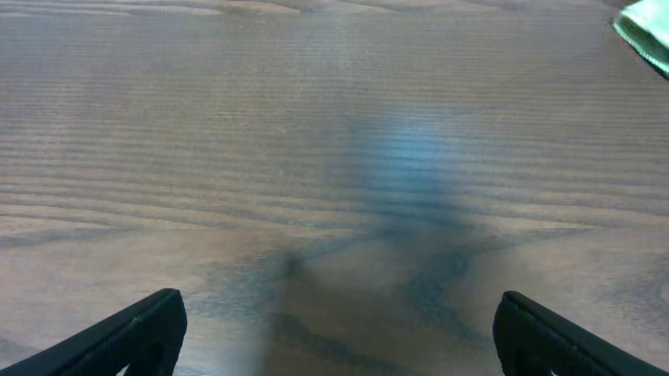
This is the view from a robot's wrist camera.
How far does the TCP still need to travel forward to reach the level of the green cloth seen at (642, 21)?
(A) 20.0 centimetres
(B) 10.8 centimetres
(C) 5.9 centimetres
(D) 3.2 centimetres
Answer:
A
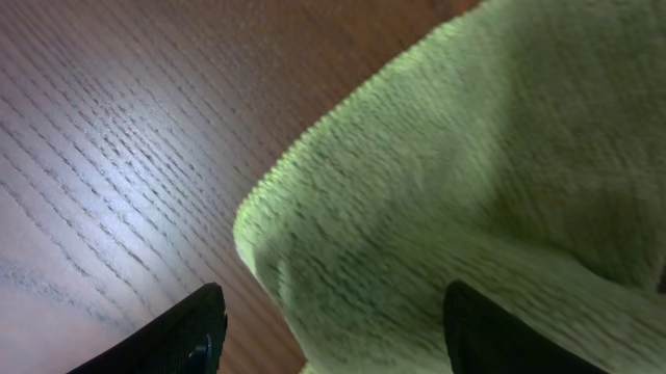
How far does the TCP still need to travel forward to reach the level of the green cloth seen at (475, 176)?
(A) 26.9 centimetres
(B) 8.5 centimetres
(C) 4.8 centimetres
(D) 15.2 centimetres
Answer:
C
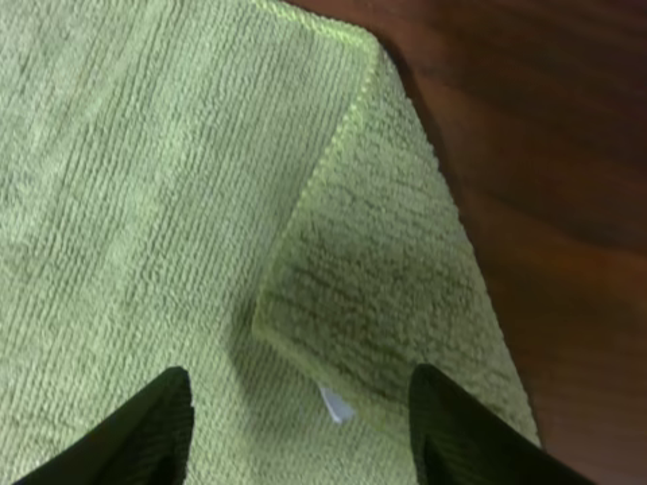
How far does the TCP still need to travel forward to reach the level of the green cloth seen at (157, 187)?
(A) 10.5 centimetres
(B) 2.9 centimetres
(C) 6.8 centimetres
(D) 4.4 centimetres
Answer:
D
